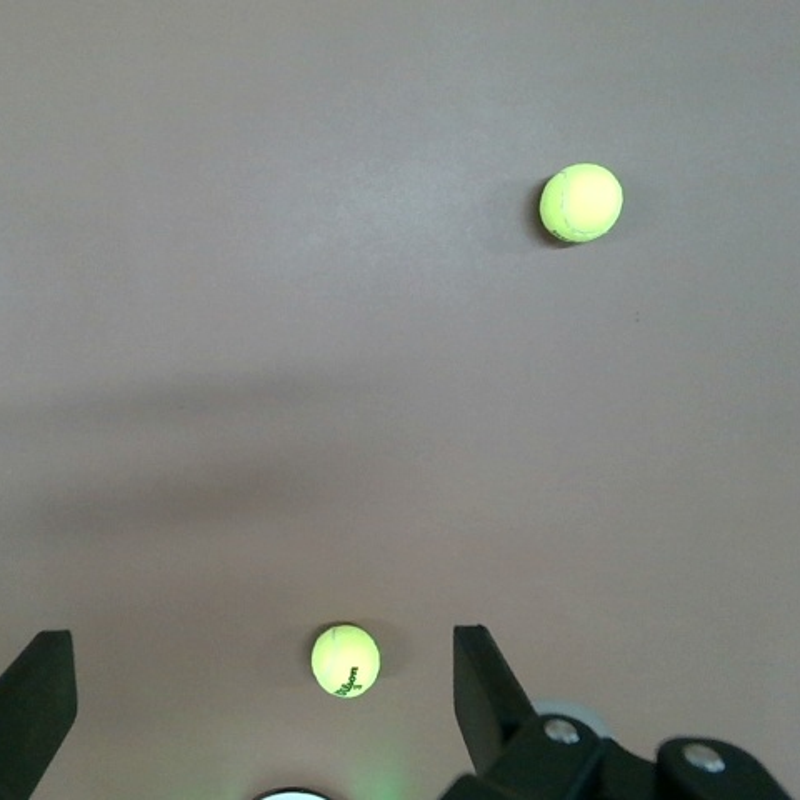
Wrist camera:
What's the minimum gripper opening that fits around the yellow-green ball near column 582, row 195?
6.4 cm, roughly.
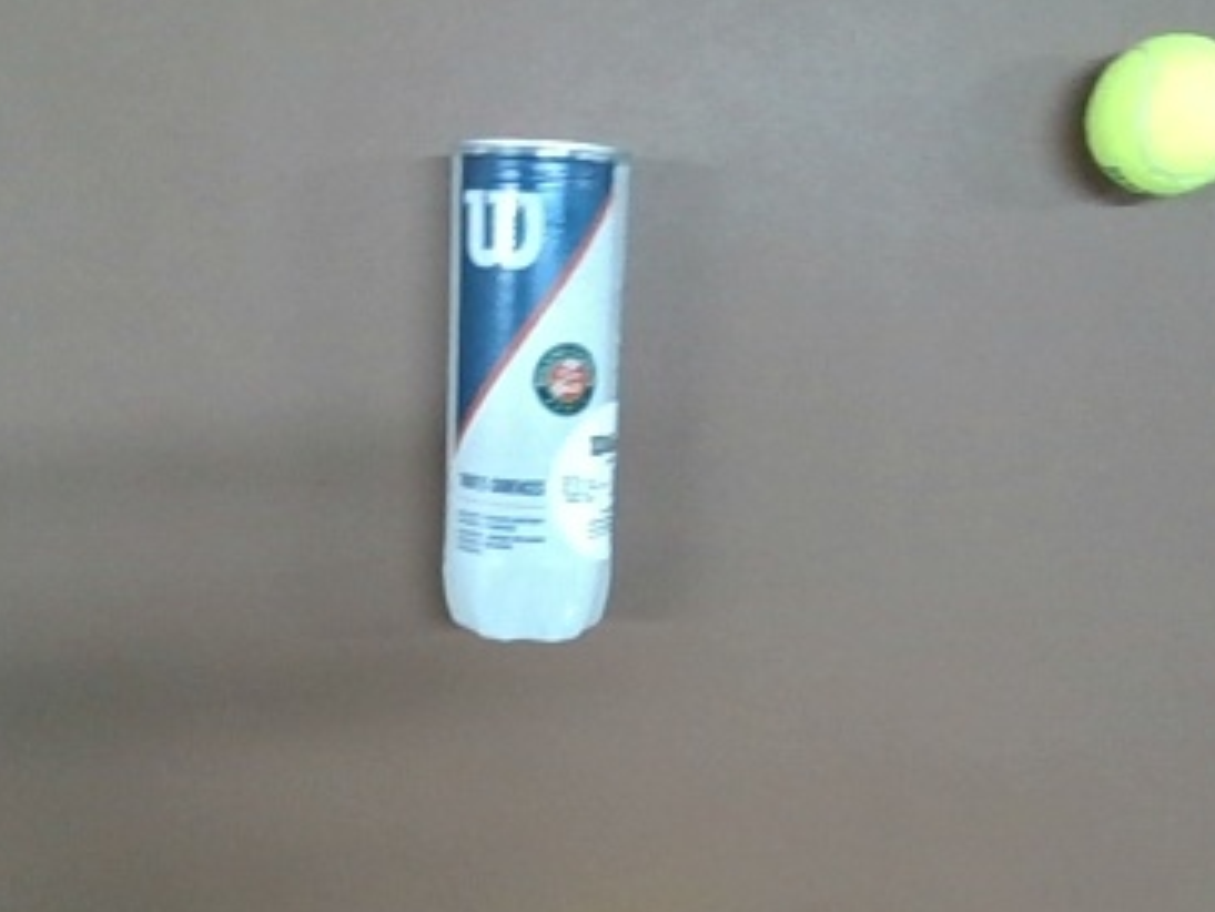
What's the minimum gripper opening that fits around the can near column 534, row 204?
7.0 cm, roughly.
